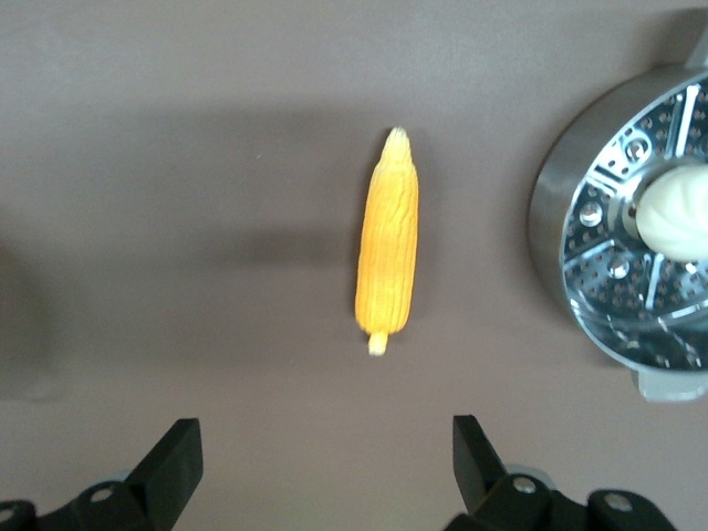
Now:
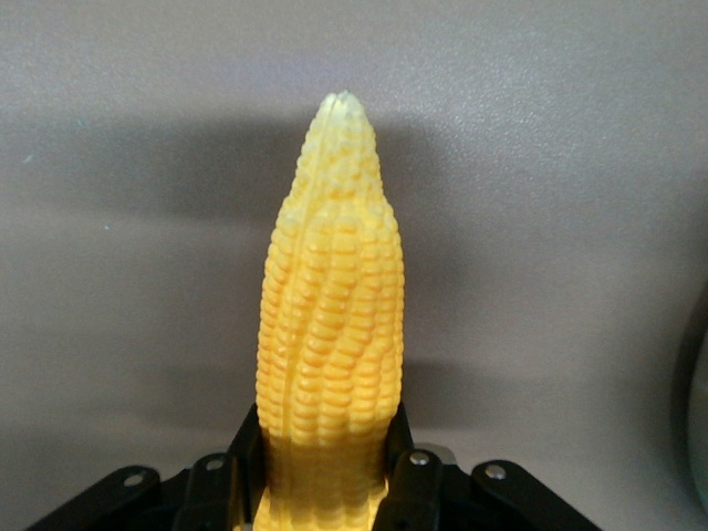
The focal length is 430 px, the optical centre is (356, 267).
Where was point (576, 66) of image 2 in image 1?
[473, 105]
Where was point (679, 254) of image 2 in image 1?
[522, 172]
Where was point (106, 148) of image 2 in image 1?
[298, 149]
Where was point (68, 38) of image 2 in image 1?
[284, 110]
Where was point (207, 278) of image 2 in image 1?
[337, 197]
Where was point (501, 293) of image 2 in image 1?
[454, 193]
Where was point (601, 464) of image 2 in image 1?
[503, 264]
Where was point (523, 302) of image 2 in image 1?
[463, 196]
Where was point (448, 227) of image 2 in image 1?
[431, 169]
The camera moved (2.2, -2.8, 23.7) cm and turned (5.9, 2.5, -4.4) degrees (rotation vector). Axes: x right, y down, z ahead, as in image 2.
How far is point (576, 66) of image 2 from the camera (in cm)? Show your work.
Match in image 1: (473, 105)
Lens distortion: small
Without the rotation = (473, 105) rotated by (-5.9, -2.5, 4.4) degrees = (460, 164)
Parallax in x = 460 - 576 = -116 px
Pixels from centre = 460 - 356 = 104 px
Depth = (focal length × move right - pixels from centre × move ahead) / parallax = (430 × 2.2 - 104 × 23.7) / (-116) = (946 - 2464.8) / (-116) = -1518.8 / (-116) = 13.1 cm
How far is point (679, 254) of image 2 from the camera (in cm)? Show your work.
Match in image 1: (522, 172)
Lens distortion: small
Without the rotation = (522, 172) rotated by (-5.9, -2.5, 4.4) degrees = (503, 230)
Parallax in x = 503 - 679 = -176 px
Pixels from centre = 503 - 356 = 147 px
Depth = (focal length × move right - pixels from centre × move ahead) / parallax = (430 × 2.2 - 147 × 23.7) / (-176) = (946 - 3483.9) / (-176) = -2537.9 / (-176) = 14.4 cm
